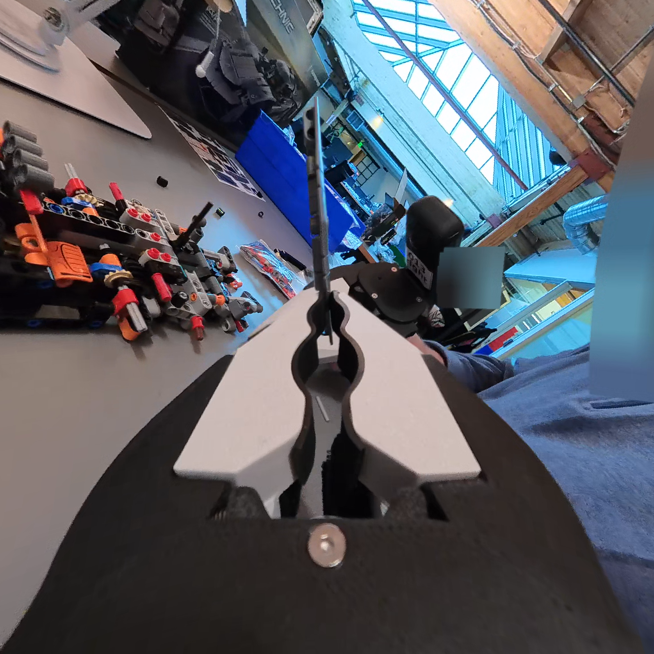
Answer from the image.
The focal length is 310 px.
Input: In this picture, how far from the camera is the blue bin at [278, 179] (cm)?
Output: 63.4 centimeters
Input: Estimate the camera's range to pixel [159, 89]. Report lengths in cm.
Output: 50.3 centimeters
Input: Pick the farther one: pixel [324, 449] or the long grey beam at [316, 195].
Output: pixel [324, 449]
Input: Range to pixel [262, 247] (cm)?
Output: 39.8 centimeters
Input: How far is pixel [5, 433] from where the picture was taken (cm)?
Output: 11.0 centimeters
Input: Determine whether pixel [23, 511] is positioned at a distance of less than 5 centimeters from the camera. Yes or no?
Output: no
